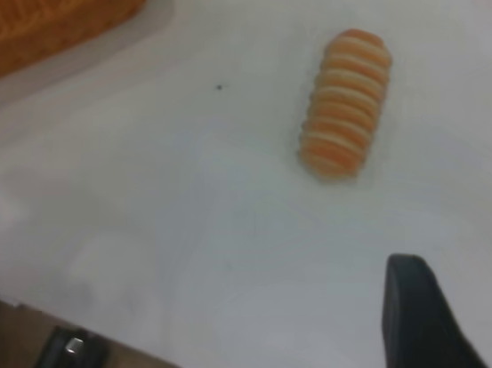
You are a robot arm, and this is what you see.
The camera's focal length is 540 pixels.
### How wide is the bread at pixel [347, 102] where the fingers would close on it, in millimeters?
63 mm wide.

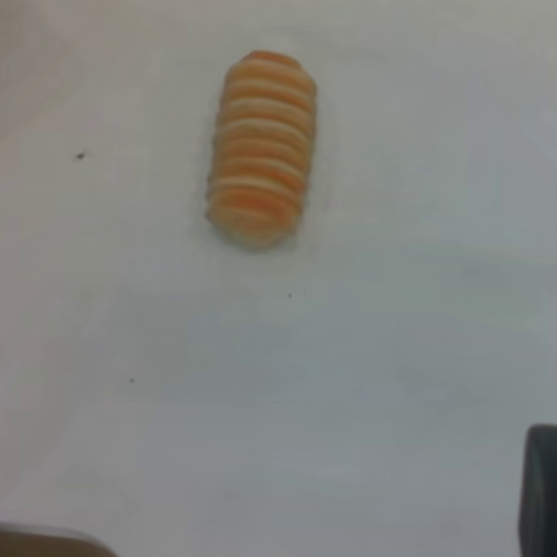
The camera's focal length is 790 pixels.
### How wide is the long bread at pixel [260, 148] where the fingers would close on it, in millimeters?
63 mm wide.

